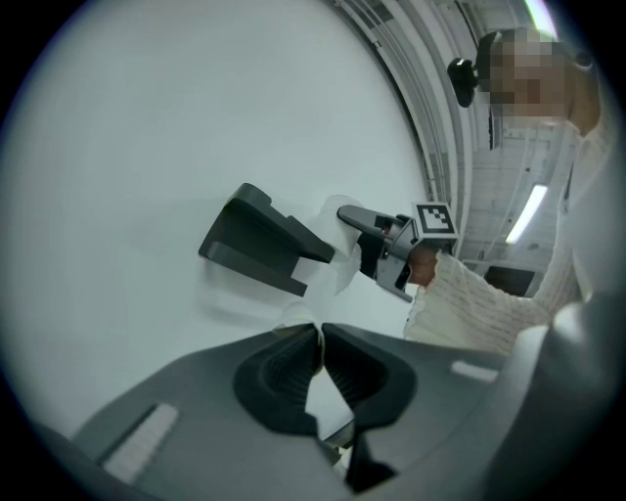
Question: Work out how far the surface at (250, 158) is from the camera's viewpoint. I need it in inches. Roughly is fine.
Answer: 8 inches

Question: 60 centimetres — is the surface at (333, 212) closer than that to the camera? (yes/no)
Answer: yes

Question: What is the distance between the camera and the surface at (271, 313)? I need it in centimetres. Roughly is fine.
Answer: 27 centimetres

